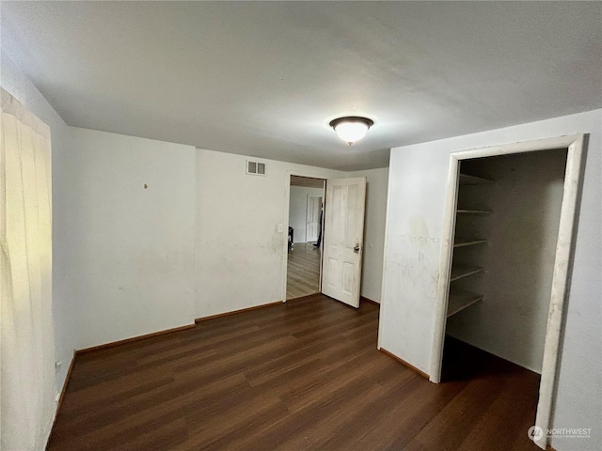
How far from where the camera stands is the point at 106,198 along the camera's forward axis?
244 centimetres

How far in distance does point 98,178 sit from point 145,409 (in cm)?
216

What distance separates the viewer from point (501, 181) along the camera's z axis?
8.78ft

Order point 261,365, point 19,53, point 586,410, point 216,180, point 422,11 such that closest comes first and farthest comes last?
point 422,11
point 19,53
point 586,410
point 261,365
point 216,180

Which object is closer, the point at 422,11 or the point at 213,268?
the point at 422,11

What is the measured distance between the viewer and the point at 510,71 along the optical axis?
1084 mm

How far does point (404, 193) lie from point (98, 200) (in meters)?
3.18

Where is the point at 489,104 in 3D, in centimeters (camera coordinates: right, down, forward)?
(116, -74, 143)

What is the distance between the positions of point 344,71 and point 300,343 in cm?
269

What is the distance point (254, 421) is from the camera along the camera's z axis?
171cm

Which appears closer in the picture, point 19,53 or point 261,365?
point 19,53

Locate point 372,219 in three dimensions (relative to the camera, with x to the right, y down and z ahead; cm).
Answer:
(126, -11, 411)

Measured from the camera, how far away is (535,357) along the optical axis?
7.97 feet

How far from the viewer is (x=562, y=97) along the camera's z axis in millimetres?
1302

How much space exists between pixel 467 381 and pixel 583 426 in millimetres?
811

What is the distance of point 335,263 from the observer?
4.16 m

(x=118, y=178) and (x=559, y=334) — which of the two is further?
(x=118, y=178)

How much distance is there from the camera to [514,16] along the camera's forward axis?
0.77m

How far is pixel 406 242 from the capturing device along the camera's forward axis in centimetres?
247

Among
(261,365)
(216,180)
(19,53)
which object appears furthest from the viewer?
(216,180)

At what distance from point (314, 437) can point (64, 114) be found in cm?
310

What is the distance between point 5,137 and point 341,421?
2.44 m

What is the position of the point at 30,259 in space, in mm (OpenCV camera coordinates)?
(-1254, 159, 1086)
